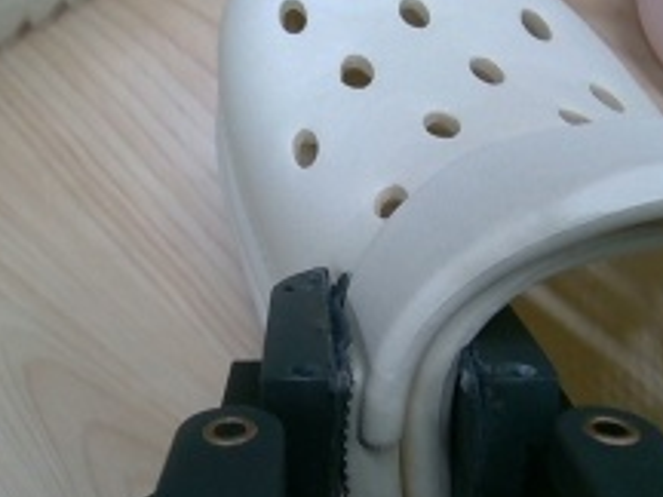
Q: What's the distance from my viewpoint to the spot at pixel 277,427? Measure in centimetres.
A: 7cm
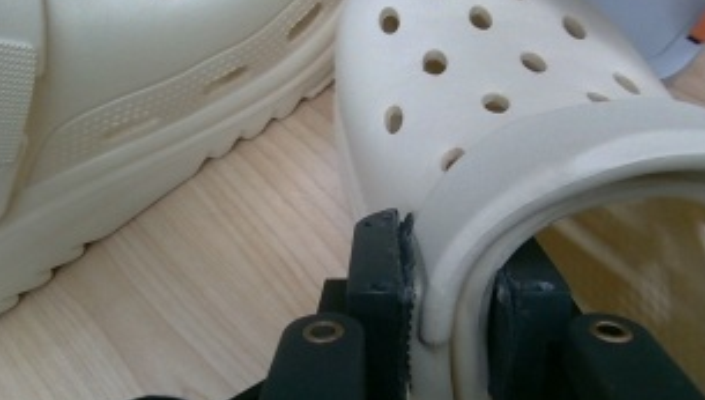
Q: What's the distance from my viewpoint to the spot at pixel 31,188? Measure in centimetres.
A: 17cm
